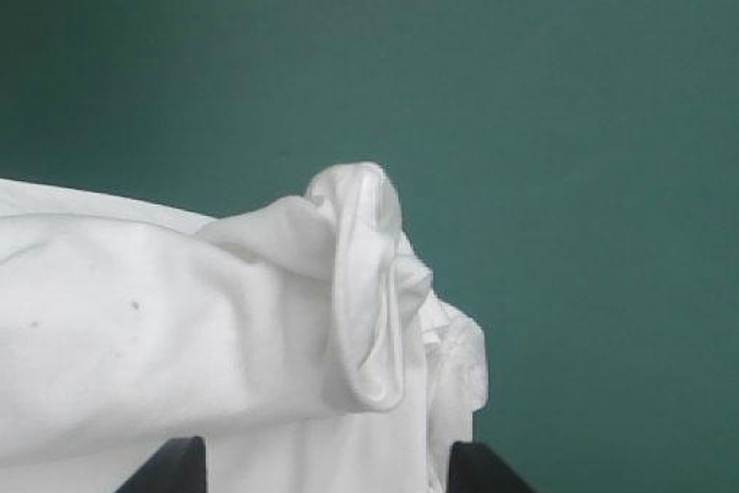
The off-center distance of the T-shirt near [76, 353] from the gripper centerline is 2.5 in to the left.
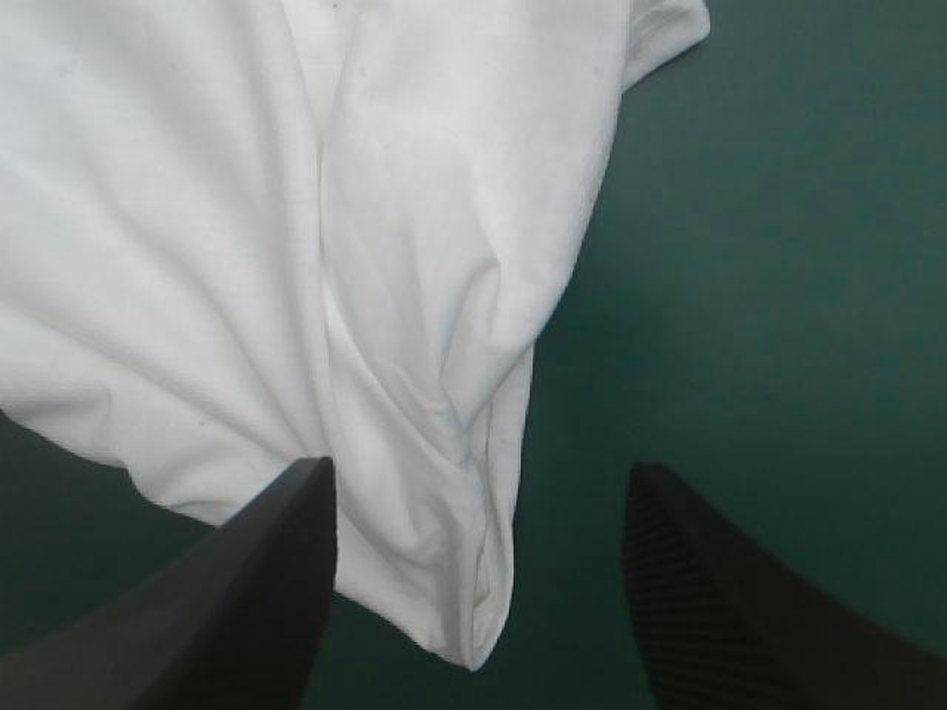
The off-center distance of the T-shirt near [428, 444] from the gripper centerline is 0.6 in to the left.
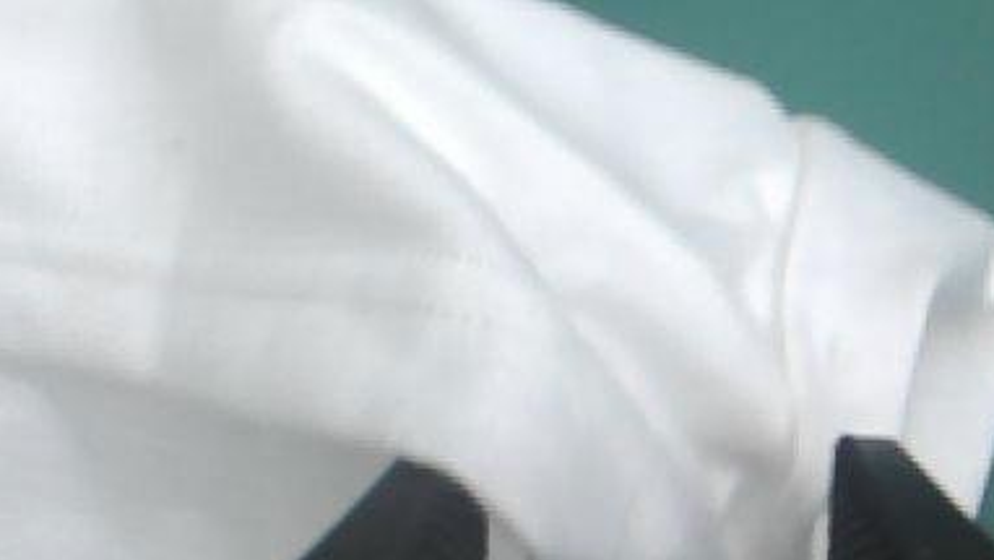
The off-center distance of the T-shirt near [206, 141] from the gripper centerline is 2.4 in to the left.
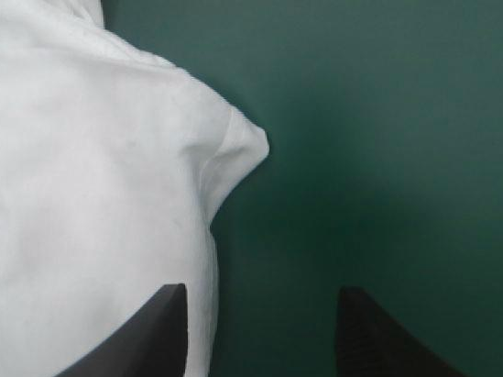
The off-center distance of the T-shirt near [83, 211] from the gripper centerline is 2.7 in to the left.
